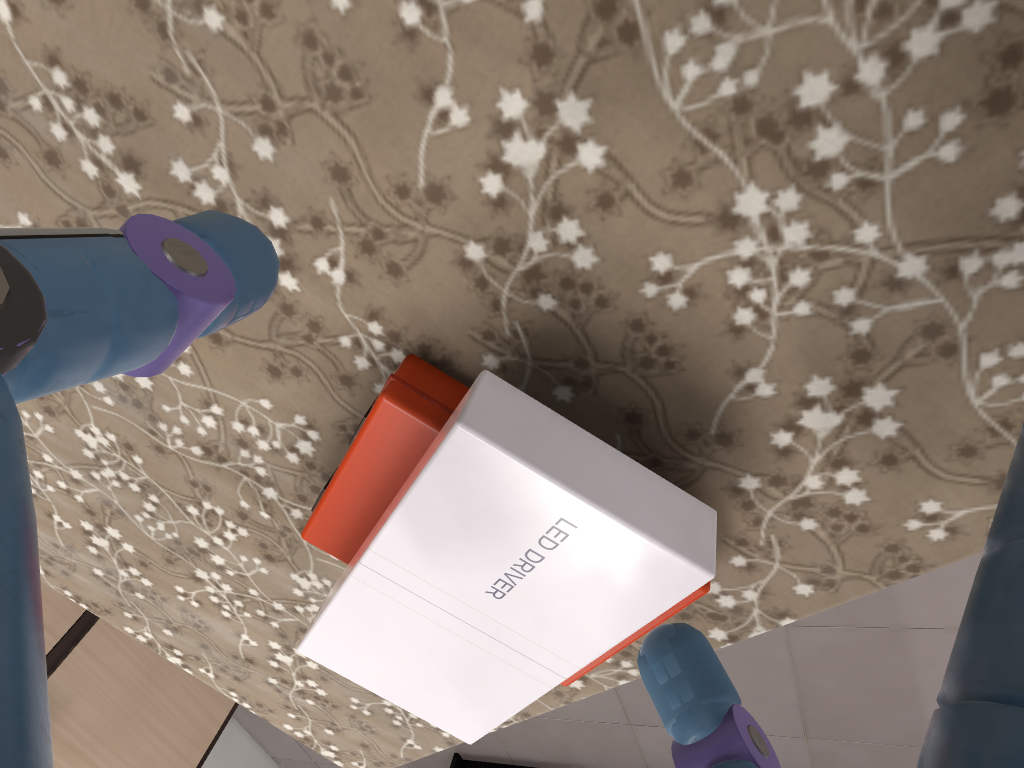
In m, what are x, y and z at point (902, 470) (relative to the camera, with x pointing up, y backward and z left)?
(-0.035, -0.279, -0.160)

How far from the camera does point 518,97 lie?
0.757ft

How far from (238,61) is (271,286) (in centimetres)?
15.5

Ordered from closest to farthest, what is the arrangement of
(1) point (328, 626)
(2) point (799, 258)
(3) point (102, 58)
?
(2) point (799, 258)
(3) point (102, 58)
(1) point (328, 626)

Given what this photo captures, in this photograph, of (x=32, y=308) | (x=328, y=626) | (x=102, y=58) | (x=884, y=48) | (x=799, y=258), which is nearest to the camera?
(x=32, y=308)

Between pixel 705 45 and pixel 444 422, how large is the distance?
6.65 inches

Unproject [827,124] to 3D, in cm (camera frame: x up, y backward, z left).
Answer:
(8.1, -21.2, -9.8)

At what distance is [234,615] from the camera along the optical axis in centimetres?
49.9

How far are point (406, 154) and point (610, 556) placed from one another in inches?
6.61

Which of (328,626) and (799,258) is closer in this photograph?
(799,258)

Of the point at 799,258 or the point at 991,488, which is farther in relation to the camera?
the point at 991,488

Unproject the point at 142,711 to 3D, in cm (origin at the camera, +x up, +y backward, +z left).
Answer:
(-84.1, -174.4, 94.8)

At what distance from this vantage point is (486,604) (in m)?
0.291

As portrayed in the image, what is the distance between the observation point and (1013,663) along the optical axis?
52 millimetres

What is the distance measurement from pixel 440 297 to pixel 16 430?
0.223 m

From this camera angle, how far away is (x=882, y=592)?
4.453ft

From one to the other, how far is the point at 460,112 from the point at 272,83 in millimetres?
72

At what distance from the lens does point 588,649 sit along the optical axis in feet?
0.956

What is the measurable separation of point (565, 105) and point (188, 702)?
2.112 m

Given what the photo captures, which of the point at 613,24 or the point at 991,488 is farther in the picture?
the point at 991,488

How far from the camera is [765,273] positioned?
0.245 m

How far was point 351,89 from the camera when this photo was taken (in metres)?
0.244

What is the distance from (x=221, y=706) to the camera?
77.47 inches
